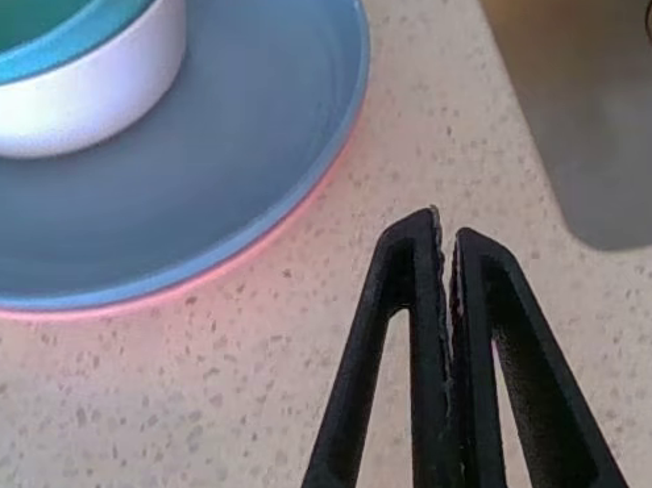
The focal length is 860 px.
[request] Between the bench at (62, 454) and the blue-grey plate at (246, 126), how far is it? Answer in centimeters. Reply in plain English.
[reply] About 13.9 cm.
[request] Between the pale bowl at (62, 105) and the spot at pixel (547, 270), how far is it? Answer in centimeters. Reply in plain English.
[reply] About 17.8 cm.
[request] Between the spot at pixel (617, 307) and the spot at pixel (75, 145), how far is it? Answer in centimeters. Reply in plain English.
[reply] About 20.2 cm.
